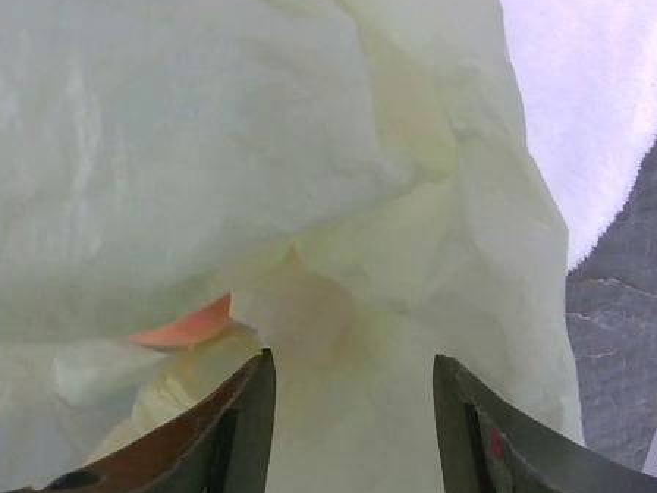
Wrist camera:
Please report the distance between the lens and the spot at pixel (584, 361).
30.8 cm from the camera.
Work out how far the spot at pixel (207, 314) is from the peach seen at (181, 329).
About 0.9 cm.
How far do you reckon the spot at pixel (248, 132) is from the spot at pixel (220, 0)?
That's roughly 3.9 cm.
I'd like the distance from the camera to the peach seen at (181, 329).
Maybe 18.4 cm.
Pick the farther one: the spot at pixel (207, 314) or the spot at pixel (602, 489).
It's the spot at pixel (207, 314).
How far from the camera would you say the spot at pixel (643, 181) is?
Its depth is about 30.2 cm.
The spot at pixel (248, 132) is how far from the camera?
Estimated at 18.3 cm.
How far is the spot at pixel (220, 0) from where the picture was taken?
Roughly 18.0 cm from the viewpoint.
